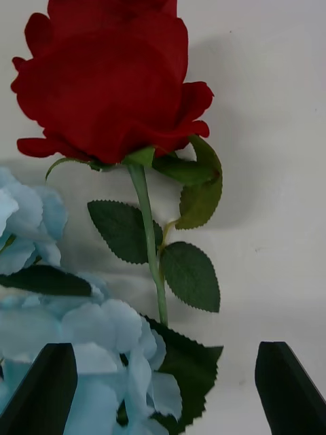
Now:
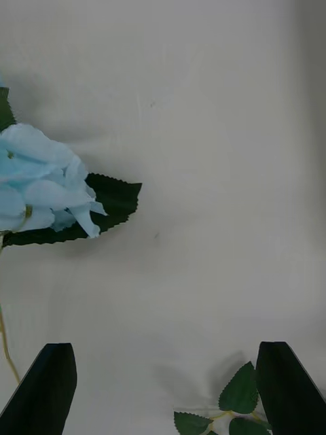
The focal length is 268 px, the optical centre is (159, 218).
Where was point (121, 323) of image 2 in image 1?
out of view
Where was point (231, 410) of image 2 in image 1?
out of view
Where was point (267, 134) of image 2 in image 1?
out of view
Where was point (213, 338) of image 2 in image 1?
out of view
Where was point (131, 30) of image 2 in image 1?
[239, 171]
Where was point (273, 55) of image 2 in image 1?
out of view
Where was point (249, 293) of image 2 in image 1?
out of view
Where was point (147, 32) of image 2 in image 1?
[262, 176]
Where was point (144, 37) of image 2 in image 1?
[256, 182]
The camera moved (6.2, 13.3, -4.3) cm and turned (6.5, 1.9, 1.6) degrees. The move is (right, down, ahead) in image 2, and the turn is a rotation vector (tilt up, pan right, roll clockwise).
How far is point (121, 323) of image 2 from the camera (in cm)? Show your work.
Match in image 1: out of view, so can't triangulate
Depth by eye ≈ 25.7 cm
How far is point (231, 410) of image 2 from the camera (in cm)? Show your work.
Match in image 1: out of view, so can't triangulate
Depth by eye ≈ 24.2 cm
